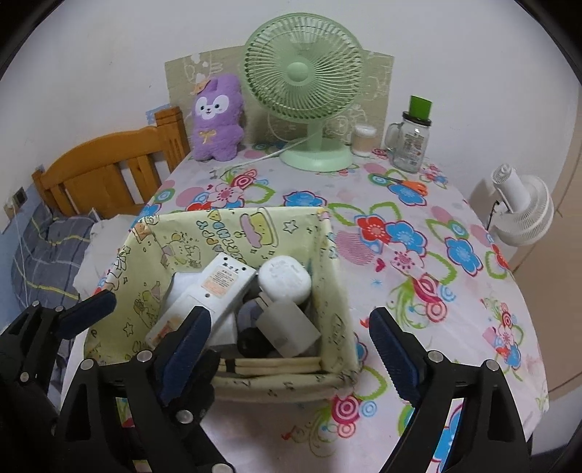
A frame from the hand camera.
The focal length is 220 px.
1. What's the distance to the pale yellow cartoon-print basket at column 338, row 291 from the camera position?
Around 14.3 cm.
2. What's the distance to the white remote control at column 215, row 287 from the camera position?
Around 19.5 cm.
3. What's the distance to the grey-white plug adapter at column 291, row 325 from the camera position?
Around 16.8 cm.
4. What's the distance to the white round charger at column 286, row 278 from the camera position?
Around 20.7 cm.
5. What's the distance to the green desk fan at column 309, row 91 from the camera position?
Around 29.4 cm.
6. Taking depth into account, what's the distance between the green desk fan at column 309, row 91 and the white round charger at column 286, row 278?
It comes to 29.6 cm.
